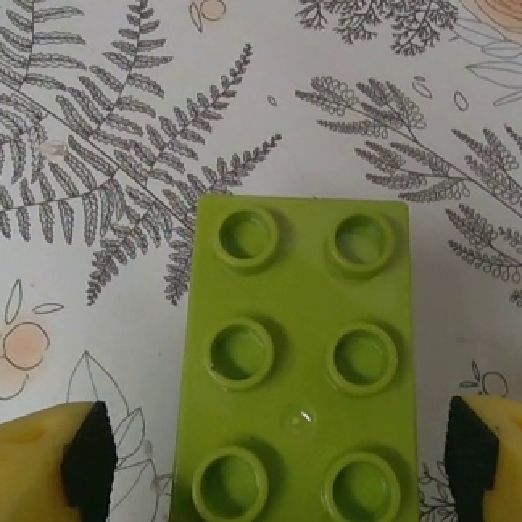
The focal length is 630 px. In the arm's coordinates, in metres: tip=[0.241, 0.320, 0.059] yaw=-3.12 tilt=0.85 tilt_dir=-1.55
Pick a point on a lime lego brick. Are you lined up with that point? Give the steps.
Lime lego brick: pixel (295, 439)
Where the gripper would land if lowered vertically: (281, 429)
Offset right in the picture ~ 0.002 m
Offset up in the picture ~ -0.002 m
Picture right, in the arm's axes = (cos(yaw), sin(yaw)) = (cos(-3.12), sin(-3.12)) = (-1.000, -0.022)
Picture up, in the arm's axes = (-sin(yaw), cos(yaw)) = (0.022, -1.000)
Move = offset right * picture right + offset up * picture up = 0.002 * (-1.000, -0.022) + (-0.002) * (0.022, -1.000) = (-0.002, 0.002) m
Target = tip + move = (0.241, 0.320) + (-0.002, 0.002) = (0.239, 0.322) m
Length of the move = sqrt((-0.002)**2 + 0.002**2) = 0.003 m
Lined up (within 0.02 m)? 0.003 < 0.02, so yes
